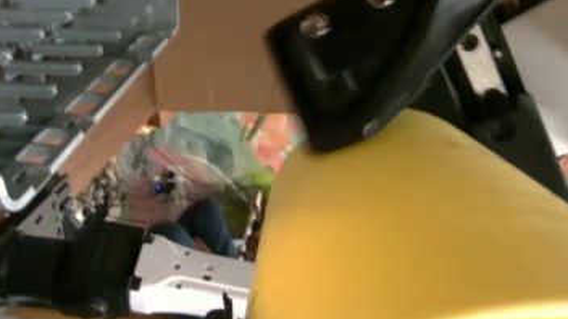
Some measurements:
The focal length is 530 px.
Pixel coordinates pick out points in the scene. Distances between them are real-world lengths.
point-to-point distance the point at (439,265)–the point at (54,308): 50.5 cm
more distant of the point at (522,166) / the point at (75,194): the point at (75,194)
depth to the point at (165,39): 69.5 cm
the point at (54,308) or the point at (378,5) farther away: the point at (54,308)
